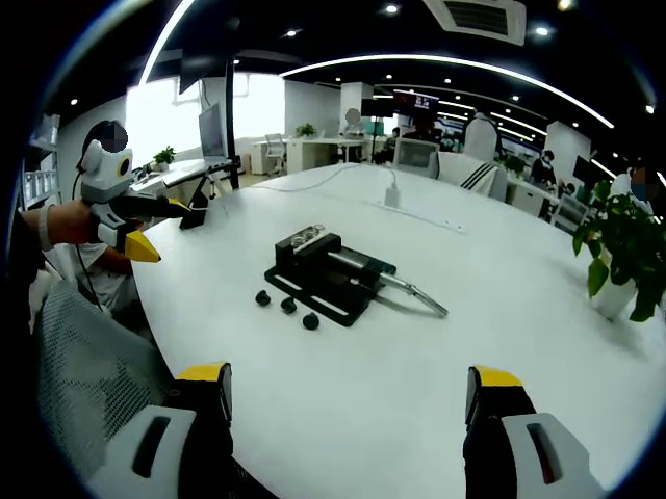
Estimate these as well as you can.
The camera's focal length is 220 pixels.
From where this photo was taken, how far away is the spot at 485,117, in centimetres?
140.3cm.
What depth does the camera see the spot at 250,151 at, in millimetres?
4150mm.
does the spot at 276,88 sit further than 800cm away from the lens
No.
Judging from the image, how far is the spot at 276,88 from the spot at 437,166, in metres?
5.043m.
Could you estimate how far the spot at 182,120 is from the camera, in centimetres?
256.0cm.
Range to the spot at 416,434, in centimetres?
14.1cm.
